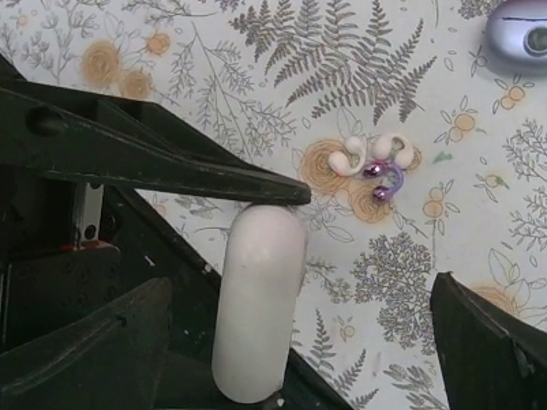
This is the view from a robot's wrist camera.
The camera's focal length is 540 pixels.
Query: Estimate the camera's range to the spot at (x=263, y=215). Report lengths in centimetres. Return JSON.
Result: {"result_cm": 16.4}
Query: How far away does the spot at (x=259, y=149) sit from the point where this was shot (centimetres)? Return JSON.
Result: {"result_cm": 40.2}
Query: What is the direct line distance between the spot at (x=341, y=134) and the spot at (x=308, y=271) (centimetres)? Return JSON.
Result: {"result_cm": 10.1}
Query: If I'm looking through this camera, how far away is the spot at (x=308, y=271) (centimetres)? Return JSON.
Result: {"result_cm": 38.2}
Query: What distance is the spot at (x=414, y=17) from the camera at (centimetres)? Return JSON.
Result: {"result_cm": 36.7}
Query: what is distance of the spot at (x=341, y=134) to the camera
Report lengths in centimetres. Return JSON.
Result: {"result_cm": 38.0}
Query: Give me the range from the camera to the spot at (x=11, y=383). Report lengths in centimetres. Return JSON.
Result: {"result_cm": 7.8}
